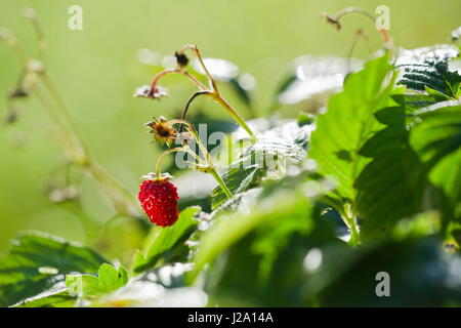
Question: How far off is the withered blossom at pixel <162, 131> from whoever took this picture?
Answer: 275 mm, roughly.

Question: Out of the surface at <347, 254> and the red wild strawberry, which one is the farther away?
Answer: The red wild strawberry sits farther back.

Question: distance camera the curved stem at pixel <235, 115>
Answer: I'd estimate 280 mm.

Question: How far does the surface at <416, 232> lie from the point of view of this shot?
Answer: That's 184 mm.

